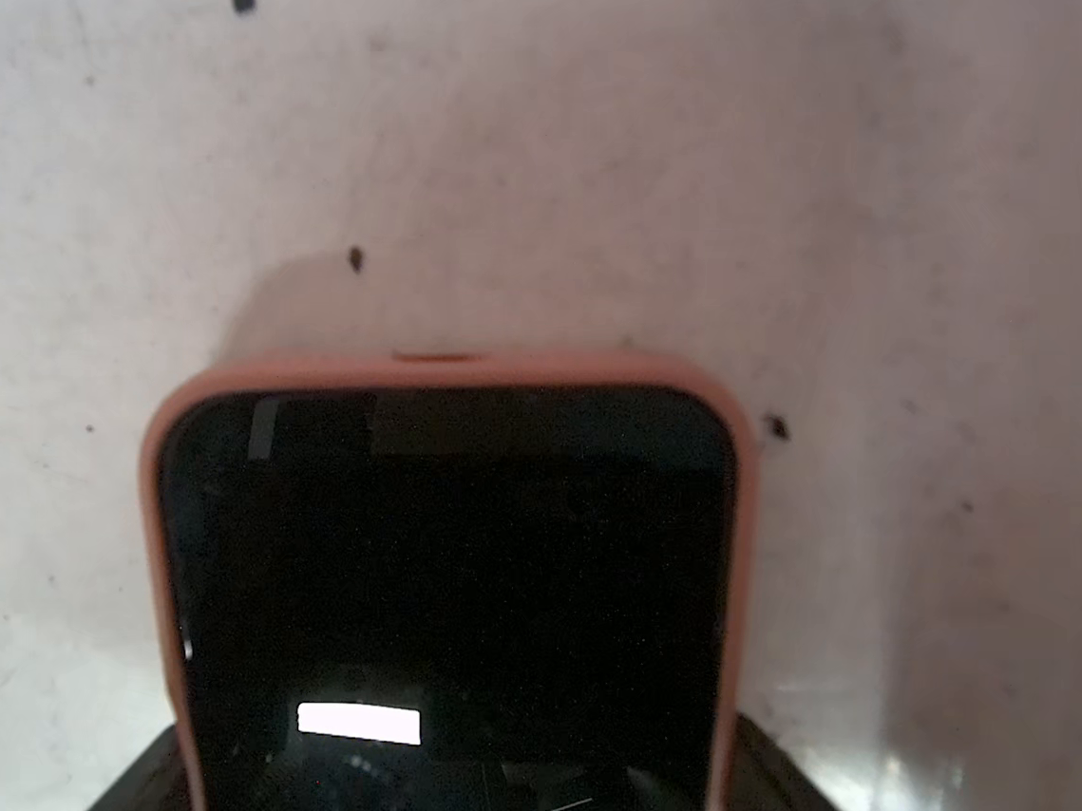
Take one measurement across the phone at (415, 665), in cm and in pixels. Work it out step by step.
Real span ≈ 7.3 cm
Edge pixels: (166, 667), (737, 663)
Apparent span = √((737 − 166)² + (667 − 663)²) = 571 px
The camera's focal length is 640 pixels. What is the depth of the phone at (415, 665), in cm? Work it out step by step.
Distance from the camera = focal length × real span ÷ apparent span = 640 × 7.3 ÷ 571 = 8.2 cm
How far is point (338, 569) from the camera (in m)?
0.081
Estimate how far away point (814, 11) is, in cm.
7.2
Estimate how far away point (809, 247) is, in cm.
7.8
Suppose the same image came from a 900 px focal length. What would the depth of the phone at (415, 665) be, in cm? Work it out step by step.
Distance from the camera = focal length × real span ÷ apparent span = 900 × 7.3 ÷ 571 = 11.5 cm
